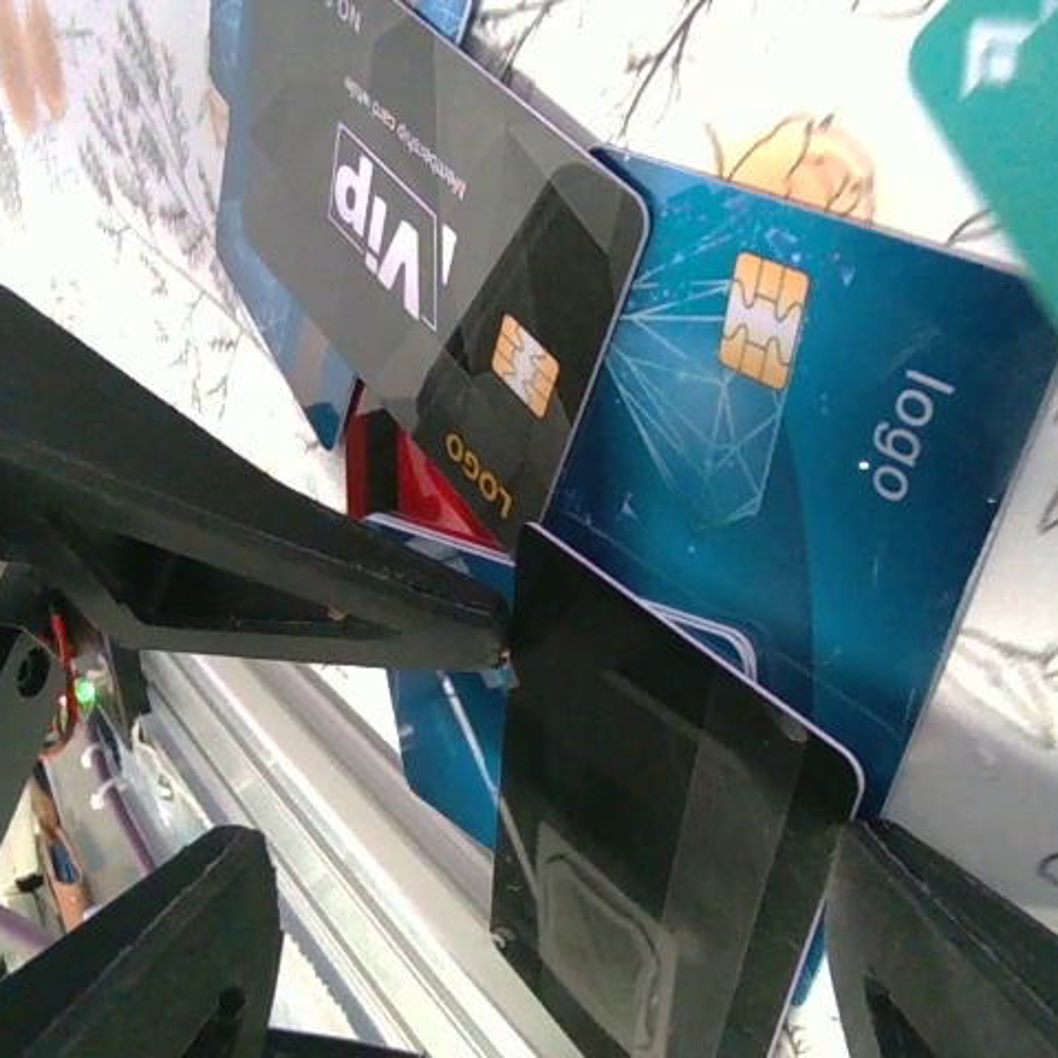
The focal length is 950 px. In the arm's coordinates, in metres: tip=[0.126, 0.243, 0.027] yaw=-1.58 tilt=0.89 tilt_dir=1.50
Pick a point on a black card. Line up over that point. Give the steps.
Black card: at (441, 225)
Spot straight below the gripper: (716, 788)
Gap right in the image ≈ -0.050 m
Gap up in the image ≈ 0.059 m
Image right, in the arm's axes = (cos(yaw), sin(yaw)) = (cos(-1.58), sin(-1.58)) = (-0.009, -1.000)
Image up, in the arm's axes = (-sin(yaw), cos(yaw)) = (1.000, -0.009)
Move = gap right * image right + gap up * image up = -0.050 * (-0.009, -1.000) + 0.059 * (1.000, -0.009) = (0.059, 0.049) m
Goal = tip + move = (0.126, 0.243) + (0.059, 0.049) = (0.185, 0.292) m
Length of the move = sqrt(0.059^2 + 0.049^2) = 0.077 m
Lined up already (within 0.02 m)? 0.077 >= 0.02, so no
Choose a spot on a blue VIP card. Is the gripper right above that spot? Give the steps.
Blue VIP card: at (832, 362)
Spot straight below the gripper: (716, 788)
Gap right in the image ≈ 0.010 m
Gap up in the image ≈ 0.050 m
Image right, in the arm's axes = (cos(yaw), sin(yaw)) = (cos(-1.58), sin(-1.58)) = (-0.009, -1.000)
Image up, in the arm's axes = (-sin(yaw), cos(yaw)) = (1.000, -0.009)
Move = gap right * image right + gap up * image up = 0.010 * (-0.009, -1.000) + 0.050 * (1.000, -0.009) = (0.050, -0.010) m
Goal = tip + move = (0.126, 0.243) + (0.050, -0.010) = (0.176, 0.233) m
Length of the move = sqrt(0.050^2 + (-0.010)^2) = 0.051 m
Lined up (within 0.02 m)? 0.051 >= 0.02, so no
